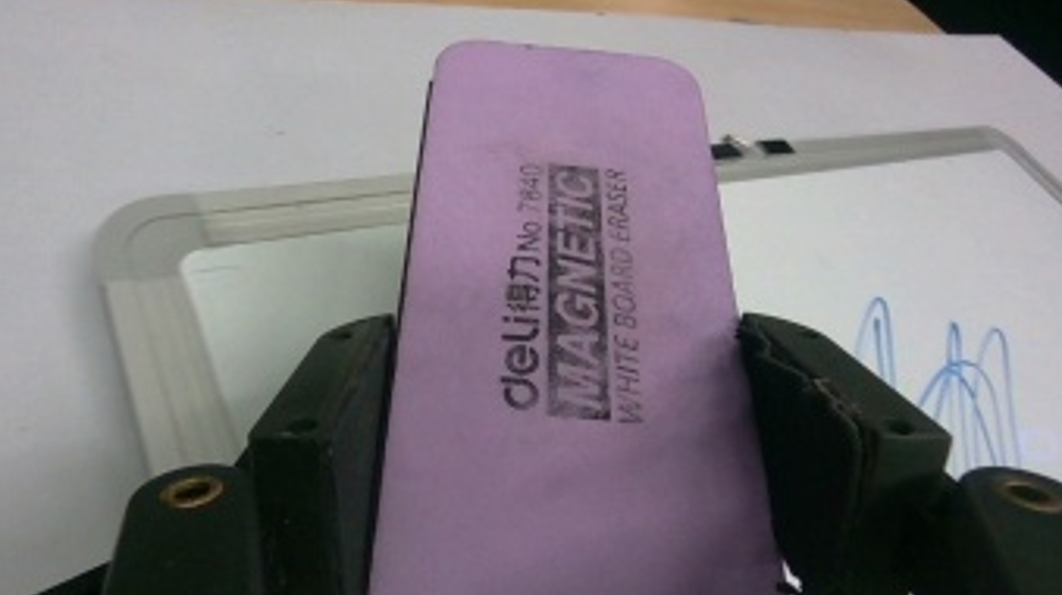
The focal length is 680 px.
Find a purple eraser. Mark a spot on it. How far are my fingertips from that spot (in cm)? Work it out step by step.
Where the fingertips would meet: pixel (559, 390), depth ~ 11.4 cm
Purple eraser: pixel (577, 568), depth ~ 7.7 cm
Ahead = object depth - fingertip depth = 7.7 - 11.4 = -3.7 cm
Right of the fingertips ~ -0.1 cm
Down from the fingertips ~ 1.8 cm
Total distance = sqrt(ahead**2 + right**2 + down**2) = sqrt((-3.7)**2 + (-0.1)**2 + 1.8**2) = 4.1 cm
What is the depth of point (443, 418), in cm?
8.0
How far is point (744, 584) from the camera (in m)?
0.077
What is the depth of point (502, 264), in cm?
9.1
